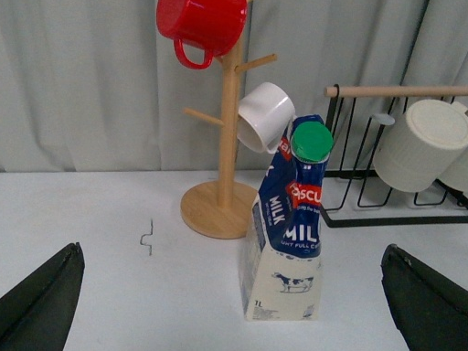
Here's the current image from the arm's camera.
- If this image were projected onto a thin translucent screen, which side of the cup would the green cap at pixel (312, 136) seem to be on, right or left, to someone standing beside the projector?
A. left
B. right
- B
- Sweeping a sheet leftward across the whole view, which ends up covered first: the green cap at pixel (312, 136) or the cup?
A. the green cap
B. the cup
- A
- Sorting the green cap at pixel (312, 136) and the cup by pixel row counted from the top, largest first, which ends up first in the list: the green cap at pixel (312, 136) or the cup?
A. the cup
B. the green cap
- B
